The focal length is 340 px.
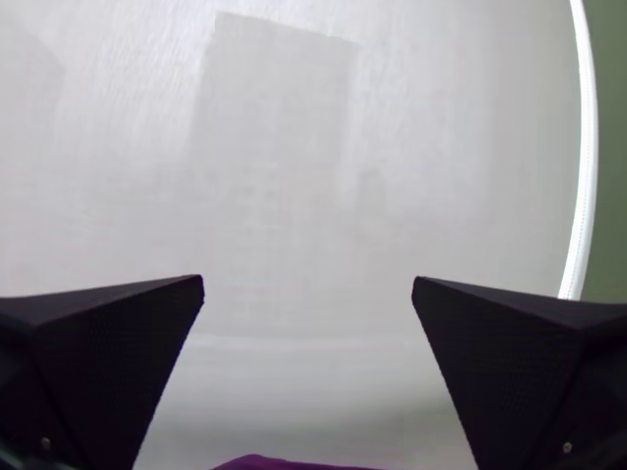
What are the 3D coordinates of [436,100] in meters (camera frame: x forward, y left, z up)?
(0.299, -0.122, 0.130)

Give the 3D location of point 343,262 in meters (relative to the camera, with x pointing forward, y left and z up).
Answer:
(0.296, -0.026, -0.024)

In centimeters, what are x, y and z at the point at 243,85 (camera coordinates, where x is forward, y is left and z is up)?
(24.1, 5.5, 11.6)

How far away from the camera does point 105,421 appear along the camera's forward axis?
2.20 inches

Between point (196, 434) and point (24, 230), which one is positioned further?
point (196, 434)

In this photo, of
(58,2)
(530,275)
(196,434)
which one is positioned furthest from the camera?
(530,275)

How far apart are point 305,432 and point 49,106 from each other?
38.5cm

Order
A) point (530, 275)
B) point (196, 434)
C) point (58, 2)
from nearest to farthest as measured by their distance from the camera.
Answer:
point (58, 2), point (196, 434), point (530, 275)

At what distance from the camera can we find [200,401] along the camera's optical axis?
274mm

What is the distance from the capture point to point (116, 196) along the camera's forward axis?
226 millimetres

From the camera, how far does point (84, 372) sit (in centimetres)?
5.1

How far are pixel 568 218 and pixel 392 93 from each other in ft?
1.180

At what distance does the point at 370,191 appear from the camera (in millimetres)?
292

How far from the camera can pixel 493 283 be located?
0.368 metres

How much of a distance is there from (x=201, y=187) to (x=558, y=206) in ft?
1.525

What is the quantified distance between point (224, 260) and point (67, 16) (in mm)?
251

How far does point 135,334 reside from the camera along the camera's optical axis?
6.8 centimetres

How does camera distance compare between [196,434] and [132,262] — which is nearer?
[132,262]

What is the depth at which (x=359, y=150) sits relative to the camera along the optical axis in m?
0.282

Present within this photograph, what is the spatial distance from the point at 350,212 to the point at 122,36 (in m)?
0.243

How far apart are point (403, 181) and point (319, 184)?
8.2 cm

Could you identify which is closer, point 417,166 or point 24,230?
point 24,230

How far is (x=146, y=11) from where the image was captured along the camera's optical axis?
20.2 cm
